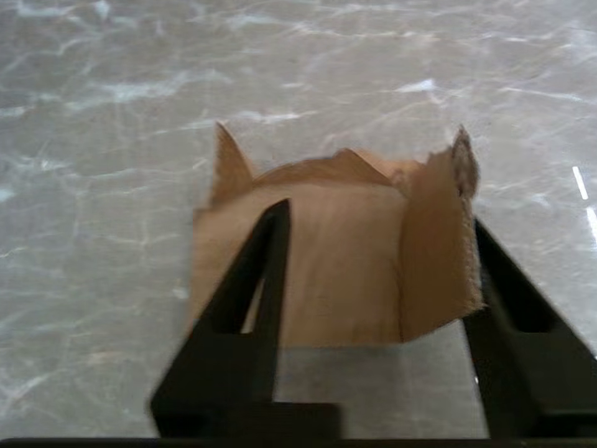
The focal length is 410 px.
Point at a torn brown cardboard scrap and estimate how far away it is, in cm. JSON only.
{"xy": [383, 279], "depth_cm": 15.6}
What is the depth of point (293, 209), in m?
0.163
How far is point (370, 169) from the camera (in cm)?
16.6
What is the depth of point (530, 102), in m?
0.182
